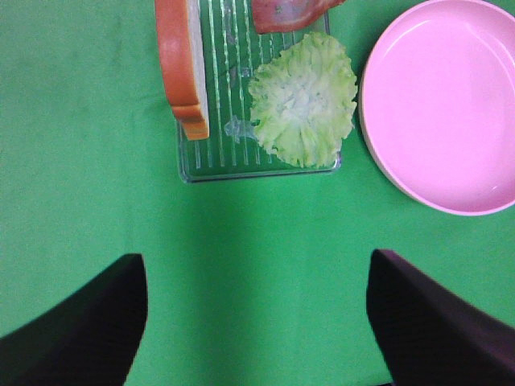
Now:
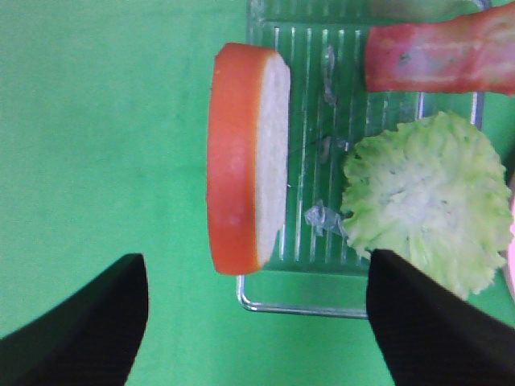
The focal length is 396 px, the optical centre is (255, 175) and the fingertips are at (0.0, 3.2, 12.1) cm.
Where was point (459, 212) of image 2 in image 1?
[327, 94]
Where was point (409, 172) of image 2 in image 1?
[293, 84]
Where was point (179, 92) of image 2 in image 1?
[113, 42]
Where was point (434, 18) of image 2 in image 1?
out of view
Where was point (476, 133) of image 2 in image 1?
[328, 37]
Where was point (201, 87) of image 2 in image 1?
[132, 37]
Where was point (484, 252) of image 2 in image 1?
[345, 107]
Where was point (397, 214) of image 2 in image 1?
[291, 116]
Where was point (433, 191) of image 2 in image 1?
[310, 90]
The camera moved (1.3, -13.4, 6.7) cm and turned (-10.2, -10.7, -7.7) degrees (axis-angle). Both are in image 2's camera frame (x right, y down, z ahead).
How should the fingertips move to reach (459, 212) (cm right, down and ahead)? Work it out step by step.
In image 1: (327, 94)
Lens distortion: small
With the camera's turn undone = (327, 94) rotated by (10.2, 10.7, 7.7) degrees = (430, 27)
Disparity in y = 27 - 212 = -185 px
Pixels from centre = 27 - 175 = -148 px
Depth = (focal length * move down - pixels from centre * move ahead) / disparity = (396 * (-13.4) - (-148) * 6.7) / (-185) = (-5306.4 - (-991.6)) / (-185) = -4314.8 / (-185) = 23.3 cm
Right of the camera ≈ 11.8 cm
Down from the camera ≈ 2.2 cm
Offset = (right, down, depth) - fingertips = (11.8, 2.2, 23.3) - (0.0, 3.2, 12.1) = (11.8, -1.0, 11.2) cm
Between the fingers? no
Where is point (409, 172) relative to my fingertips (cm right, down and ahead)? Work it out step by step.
In image 1: (293, 84)
Lens distortion: small
With the camera's turn undone = (293, 84) rotated by (10.2, 10.7, 7.7) degrees = (393, 12)
Disparity in y = 12 - 172 = -160 px
Pixels from centre = 12 - 175 = -163 px
Depth = (focal length * move down - pixels from centre * move ahead) / disparity = (396 * (-13.4) - (-163) * 6.7) / (-160) = (-5306.4 - (-1092.1)) / (-160) = -4214.3 / (-160) = 26.3 cm
Right of the camera ≈ 10.1 cm
Down from the camera ≈ -0.2 cm
Offset = (right, down, depth) - fingertips = (10.1, -0.2, 26.3) - (0.0, 3.2, 12.1) = (10.1, -3.4, 14.2) cm
Between the fingers? no
